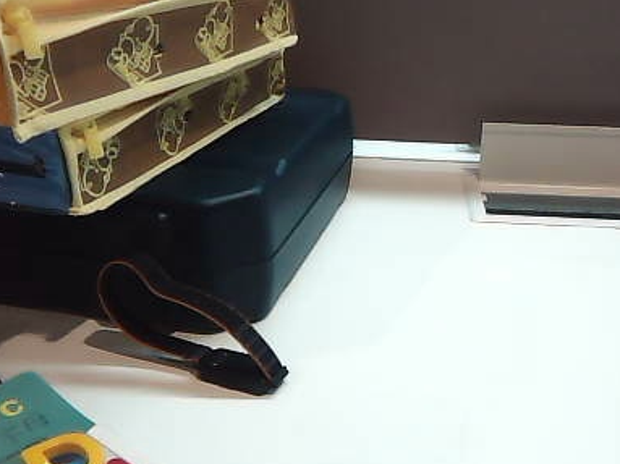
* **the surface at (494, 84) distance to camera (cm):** 69.2
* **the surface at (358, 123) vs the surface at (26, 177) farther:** surface at (358, 123)
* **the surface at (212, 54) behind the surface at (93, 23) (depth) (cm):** 10.4
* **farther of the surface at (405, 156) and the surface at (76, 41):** surface at (405, 156)
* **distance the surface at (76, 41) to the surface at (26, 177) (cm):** 7.4
